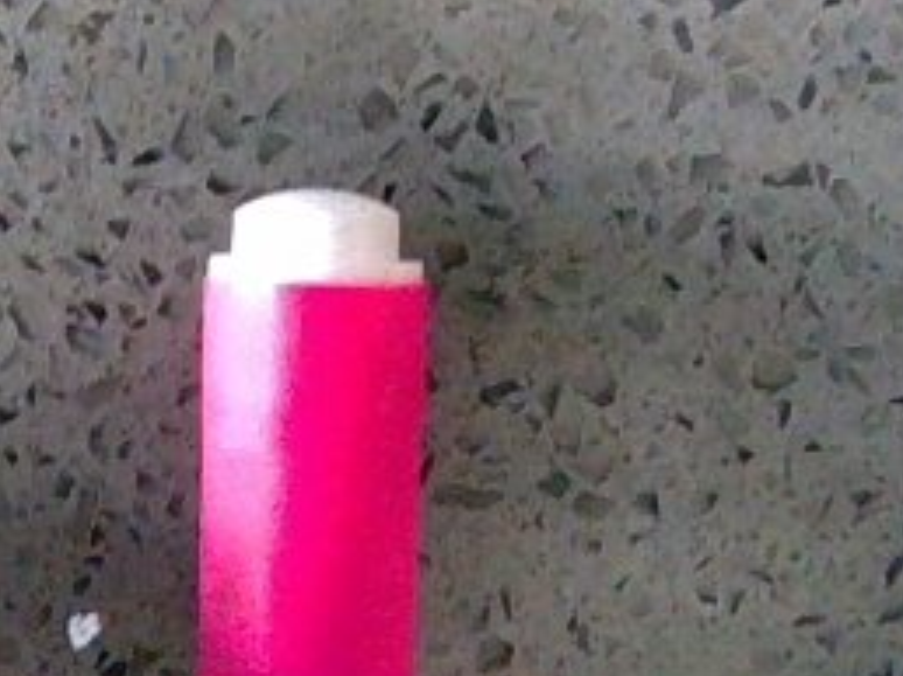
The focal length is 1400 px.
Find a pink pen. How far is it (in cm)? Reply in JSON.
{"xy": [316, 316], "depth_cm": 9.1}
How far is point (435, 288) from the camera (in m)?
0.10
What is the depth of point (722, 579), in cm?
10.1
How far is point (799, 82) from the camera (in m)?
0.10
